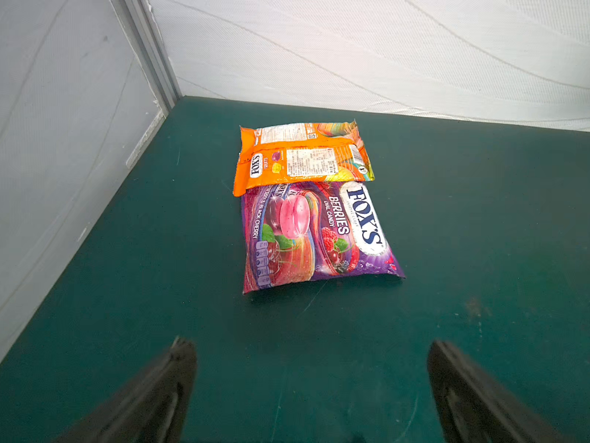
Q1. how far apart the spot at (478,301) and the spot at (117,216)
Report lengths in centimeters.
A1. roughly 39.5 centimeters

Q2. how far apart the spot at (264,172) and the spot at (145,175)
Report lengths in centimeters.
A2. roughly 16.5 centimeters

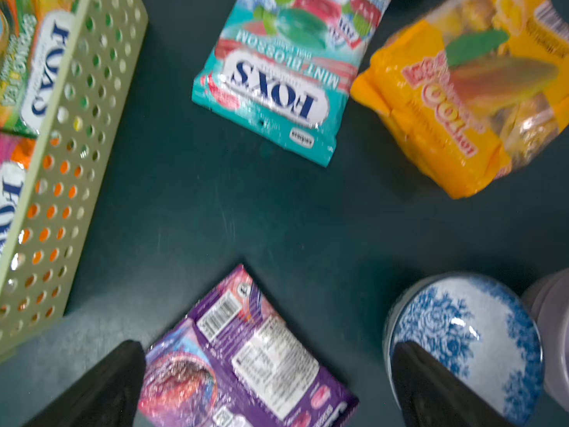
Q3. how far apart the spot at (520,319) and the spot at (148,380)
Report lengths in centimeters.
A3. roughly 29.6 centimeters

Q4. how far apart the spot at (475,37) and the spot at (237,383)
Report lengths in centimeters.
A4. roughly 32.8 centimeters

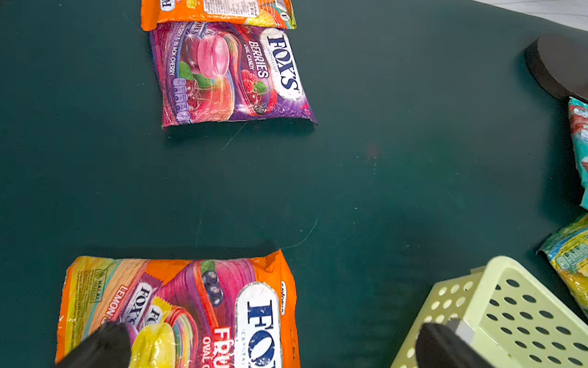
Q5. how far apart the spot at (261,19) and the spot at (401,305)
Report lengths in centimeters.
A5. roughly 30.0 centimeters

Q6. how far apart the spot at (9,137) and the spot at (84,147)
Report lengths in centimeters.
A6. roughly 5.9 centimeters

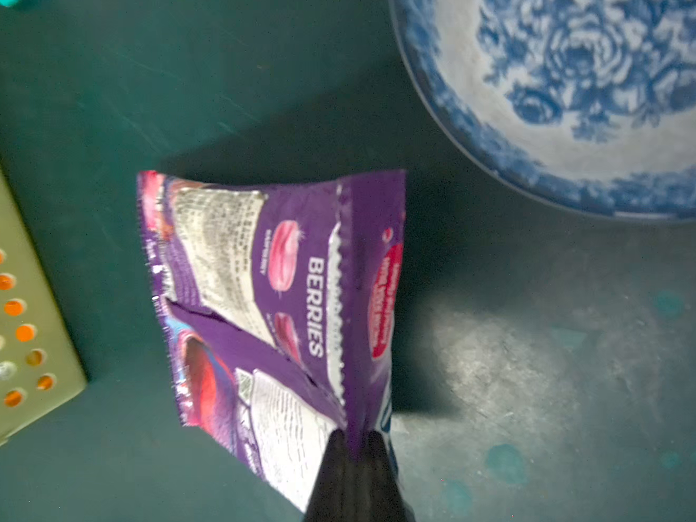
Q7. how far apart the spot at (58,170) and the spot at (198,75)
Report lengths in centimeters.
A7. roughly 11.2 centimeters

Q8. how far apart the spot at (491,251) and the spot at (92,433)
Report lengths in centimeters.
A8. roughly 27.2 centimeters

